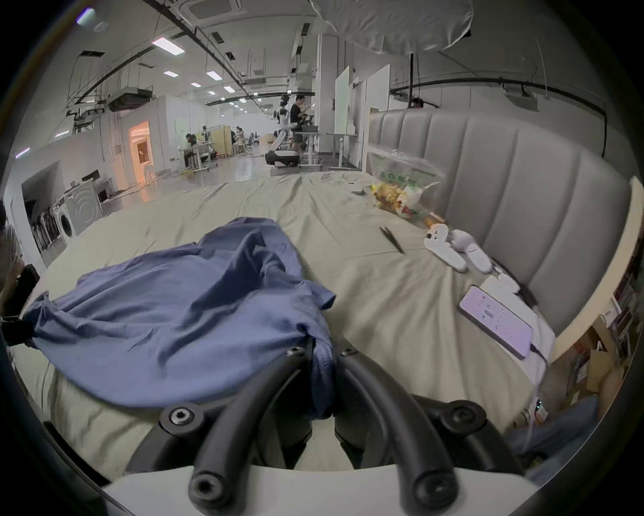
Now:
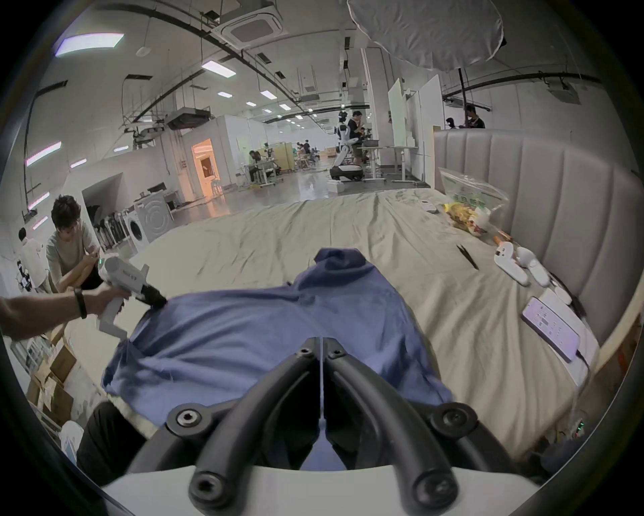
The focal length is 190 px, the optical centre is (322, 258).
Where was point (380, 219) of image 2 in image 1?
[296, 200]
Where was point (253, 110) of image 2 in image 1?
[197, 91]
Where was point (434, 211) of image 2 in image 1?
[360, 192]
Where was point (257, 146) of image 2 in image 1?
[195, 130]
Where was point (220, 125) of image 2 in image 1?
[160, 106]
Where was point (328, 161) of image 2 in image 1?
[267, 147]
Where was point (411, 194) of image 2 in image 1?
[338, 176]
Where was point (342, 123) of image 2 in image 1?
[283, 107]
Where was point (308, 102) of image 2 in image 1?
[254, 85]
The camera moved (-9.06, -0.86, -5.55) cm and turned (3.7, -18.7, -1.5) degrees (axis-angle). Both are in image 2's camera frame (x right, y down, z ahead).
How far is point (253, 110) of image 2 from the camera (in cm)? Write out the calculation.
Same point in image 1: (197, 91)
Lens distortion: too large to triangulate
Depth ≈ 567.9 cm
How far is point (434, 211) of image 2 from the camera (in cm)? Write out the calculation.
Same point in image 1: (360, 192)
Lens distortion: too large to triangulate
Depth ≈ 65.6 cm
